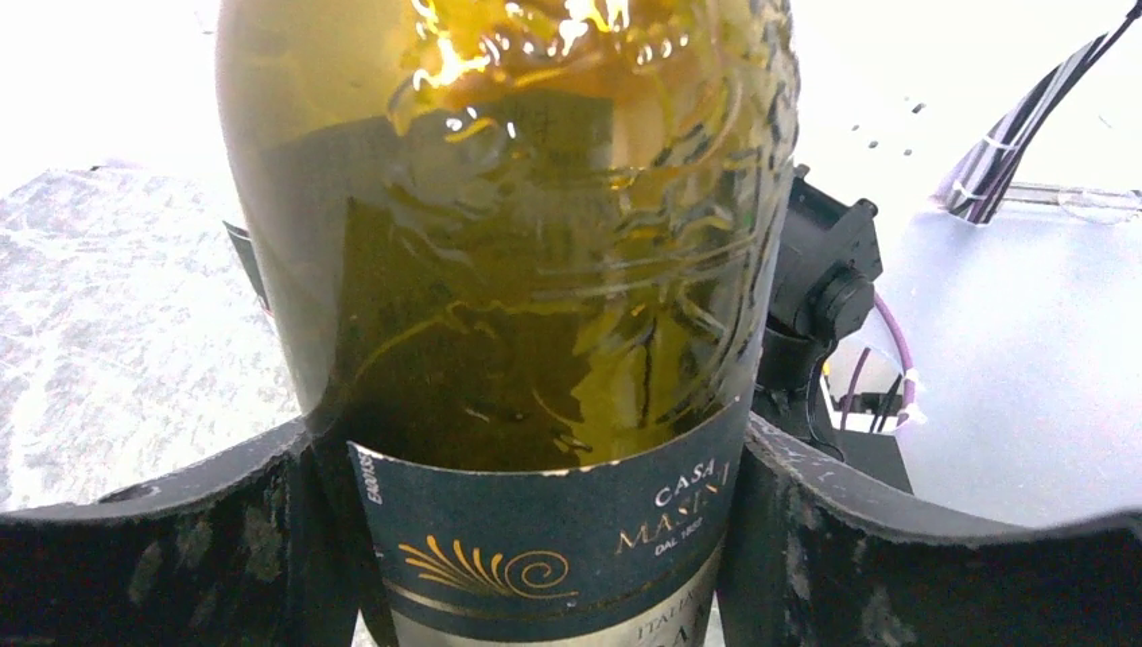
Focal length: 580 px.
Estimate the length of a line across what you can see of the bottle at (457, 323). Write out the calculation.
Actual span ~ 6.5 cm
Opposite edges: (276, 323), (761, 323)
Span in the image = 761 - 276 = 485 px
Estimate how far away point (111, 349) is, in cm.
44.1
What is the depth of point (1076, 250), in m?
0.55
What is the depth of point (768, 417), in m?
0.39
